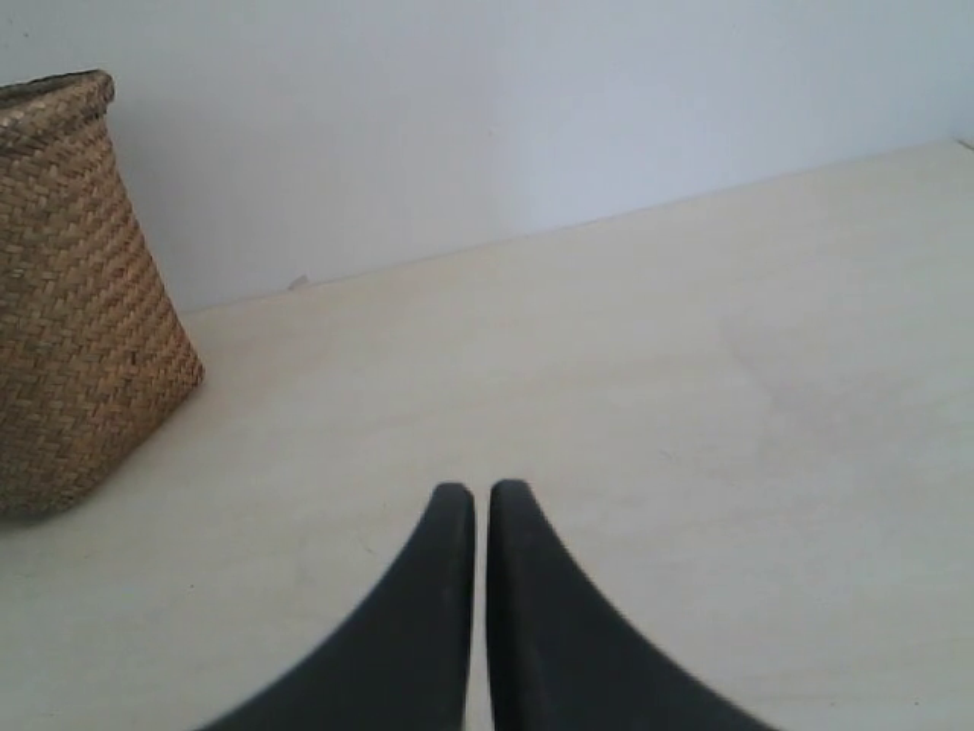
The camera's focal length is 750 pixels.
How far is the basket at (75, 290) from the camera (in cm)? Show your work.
Real span: about 27.9 cm
Edges: (101, 70), (101, 482)
Span in the image = 482 - 70 = 412 px
Distance = focal length * real span / span in the image = 750 * 27.9 / 412 = 50.8 cm
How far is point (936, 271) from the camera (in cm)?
49.7
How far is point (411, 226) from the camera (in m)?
0.700
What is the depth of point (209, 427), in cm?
54.6
